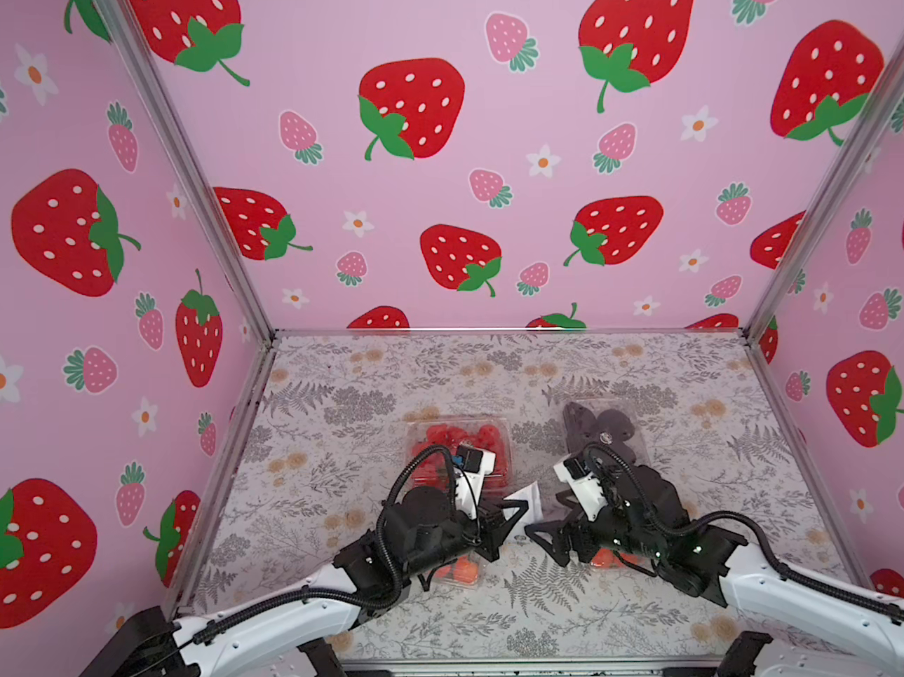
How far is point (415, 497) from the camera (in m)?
0.609
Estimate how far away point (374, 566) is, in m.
0.611
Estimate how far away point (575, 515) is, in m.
0.712
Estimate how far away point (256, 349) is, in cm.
126.1
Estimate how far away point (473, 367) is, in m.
1.174
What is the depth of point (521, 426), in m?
1.072
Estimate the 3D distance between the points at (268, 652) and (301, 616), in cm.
4.2
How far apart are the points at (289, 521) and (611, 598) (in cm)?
58.5
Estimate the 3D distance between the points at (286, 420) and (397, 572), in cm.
59.3
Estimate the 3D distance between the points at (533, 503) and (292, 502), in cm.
47.6
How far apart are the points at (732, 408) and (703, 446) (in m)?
0.134
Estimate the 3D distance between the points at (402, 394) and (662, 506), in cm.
66.1
